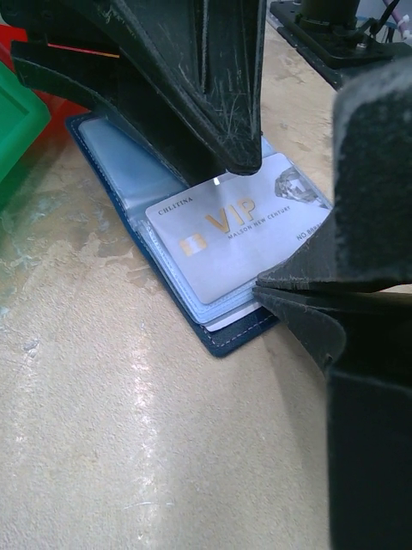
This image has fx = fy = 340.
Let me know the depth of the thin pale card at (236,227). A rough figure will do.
0.16 meters or so.
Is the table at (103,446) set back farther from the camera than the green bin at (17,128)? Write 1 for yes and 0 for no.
0
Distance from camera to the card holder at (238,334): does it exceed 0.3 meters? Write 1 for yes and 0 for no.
0
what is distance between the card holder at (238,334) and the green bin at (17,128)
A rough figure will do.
I'd say 0.15 meters.
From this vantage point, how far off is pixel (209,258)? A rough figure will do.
Depth: 0.15 meters.
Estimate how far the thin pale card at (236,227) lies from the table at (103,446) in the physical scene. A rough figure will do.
Approximately 0.10 meters.
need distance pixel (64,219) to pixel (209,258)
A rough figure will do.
Estimated: 0.09 meters.
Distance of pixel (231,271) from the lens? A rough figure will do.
It's roughly 0.15 meters from the lens.
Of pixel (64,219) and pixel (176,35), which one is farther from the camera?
The farther one is pixel (64,219).
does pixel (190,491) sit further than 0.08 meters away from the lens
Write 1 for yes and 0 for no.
1
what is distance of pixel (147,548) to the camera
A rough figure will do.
It's 0.10 meters away.
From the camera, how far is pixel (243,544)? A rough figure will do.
It's about 0.10 meters away.
